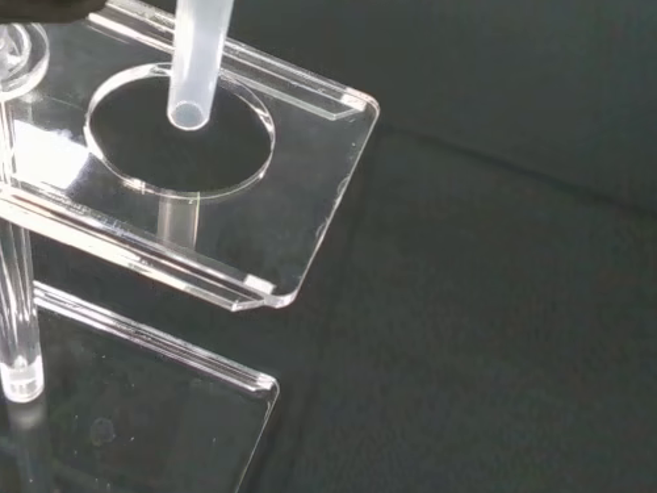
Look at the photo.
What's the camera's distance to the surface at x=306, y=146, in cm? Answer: Approximately 20.3 cm.
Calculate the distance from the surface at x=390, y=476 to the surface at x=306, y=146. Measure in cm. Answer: The distance is about 20.1 cm.
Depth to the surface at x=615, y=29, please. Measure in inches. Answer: The depth is 24.6 in.
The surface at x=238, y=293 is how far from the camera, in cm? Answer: Approximately 17.5 cm.
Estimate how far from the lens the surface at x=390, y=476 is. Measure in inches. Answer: The depth is 14.0 in.
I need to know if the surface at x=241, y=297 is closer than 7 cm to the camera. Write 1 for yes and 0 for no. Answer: 0
